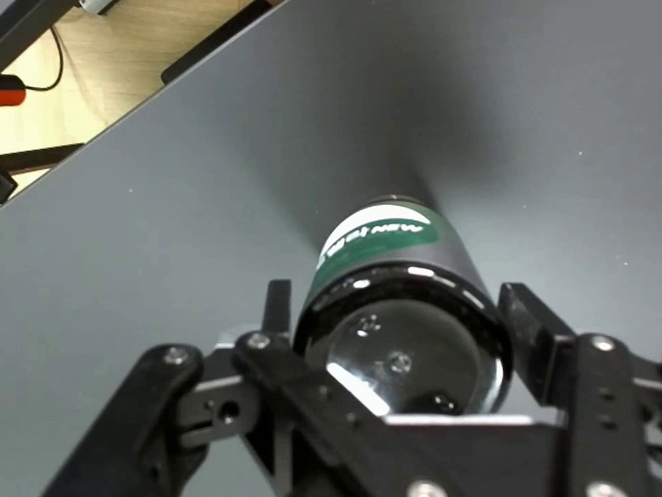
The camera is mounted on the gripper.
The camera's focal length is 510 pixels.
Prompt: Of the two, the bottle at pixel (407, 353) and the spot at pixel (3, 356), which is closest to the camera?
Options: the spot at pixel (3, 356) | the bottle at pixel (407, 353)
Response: the bottle at pixel (407, 353)

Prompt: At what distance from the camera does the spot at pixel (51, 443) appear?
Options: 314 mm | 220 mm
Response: 314 mm

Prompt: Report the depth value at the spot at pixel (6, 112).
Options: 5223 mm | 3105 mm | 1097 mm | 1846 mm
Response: 1097 mm

